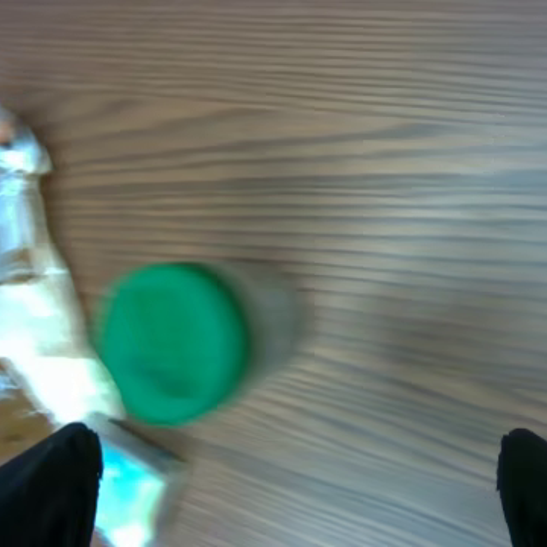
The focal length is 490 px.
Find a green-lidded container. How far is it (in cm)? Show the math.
Pixel: (201, 319)
Opposite edges: (167, 263), (234, 397)
Size in the image = sqrt((234 - 167)**2 + (397 - 263)**2) = 150 px
Actual size ~ 5.9 cm
Depth = focal length * actual size / size in the image = 490 * 5.9 / 150 = 19.3 cm
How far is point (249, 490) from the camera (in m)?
0.28
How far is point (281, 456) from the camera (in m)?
0.27
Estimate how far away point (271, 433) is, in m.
0.27
